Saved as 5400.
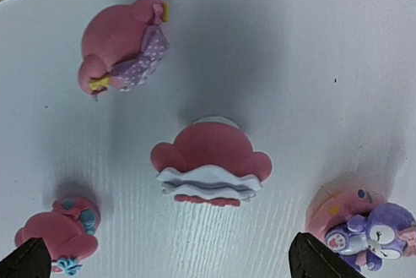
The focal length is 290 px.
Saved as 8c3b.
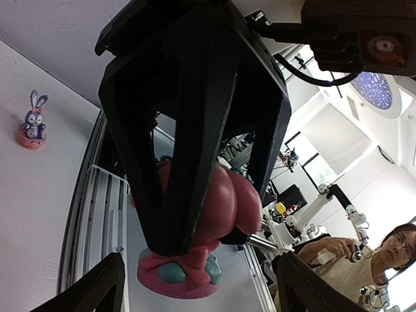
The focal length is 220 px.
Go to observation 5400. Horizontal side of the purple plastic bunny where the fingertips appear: left
